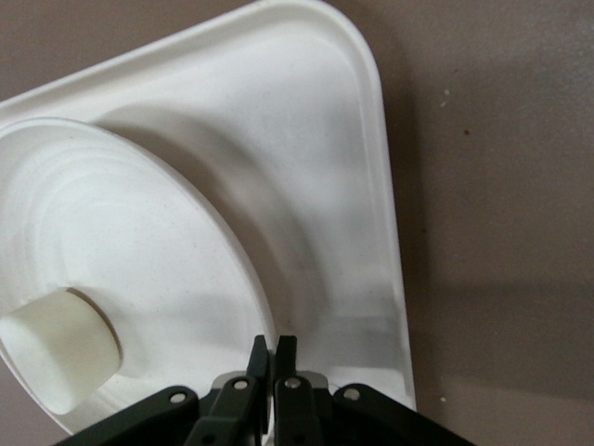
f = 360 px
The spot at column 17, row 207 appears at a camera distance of 19.7 cm.
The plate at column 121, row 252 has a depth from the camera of 19.2 cm.
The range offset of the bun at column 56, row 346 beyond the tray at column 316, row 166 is 4.9 cm.
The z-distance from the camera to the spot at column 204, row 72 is 14.4 cm.
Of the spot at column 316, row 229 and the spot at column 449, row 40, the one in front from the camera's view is the spot at column 449, row 40.
